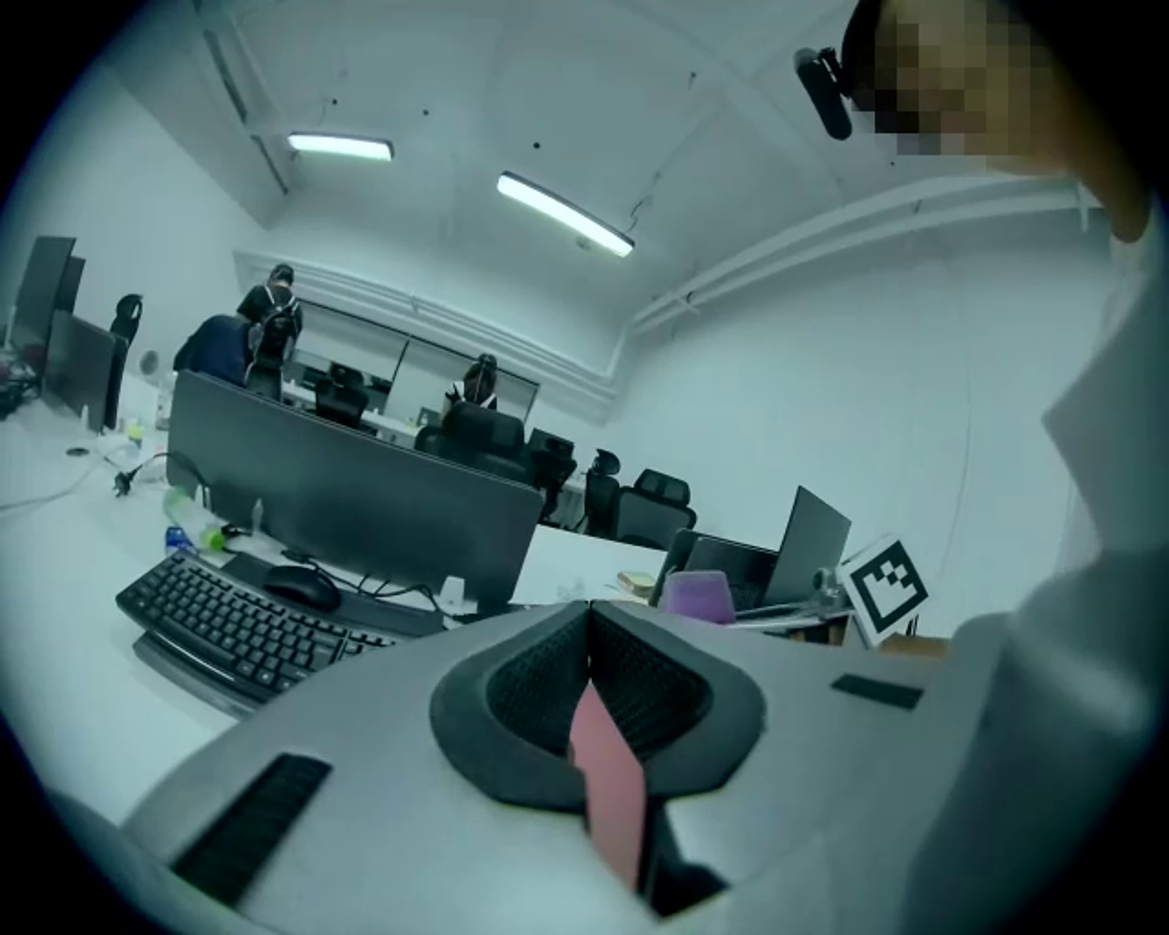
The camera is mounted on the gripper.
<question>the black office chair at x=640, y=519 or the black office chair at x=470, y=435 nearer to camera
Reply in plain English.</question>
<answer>The black office chair at x=470, y=435, by the look of it.</answer>
